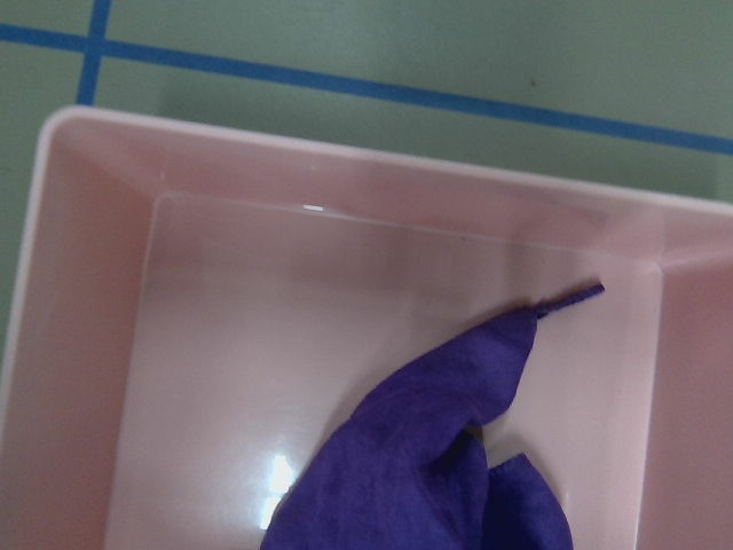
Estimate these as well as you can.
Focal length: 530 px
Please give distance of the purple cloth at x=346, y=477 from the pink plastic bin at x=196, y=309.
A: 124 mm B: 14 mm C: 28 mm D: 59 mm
A: 124 mm

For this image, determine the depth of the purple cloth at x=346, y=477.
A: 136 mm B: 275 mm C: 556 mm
B: 275 mm

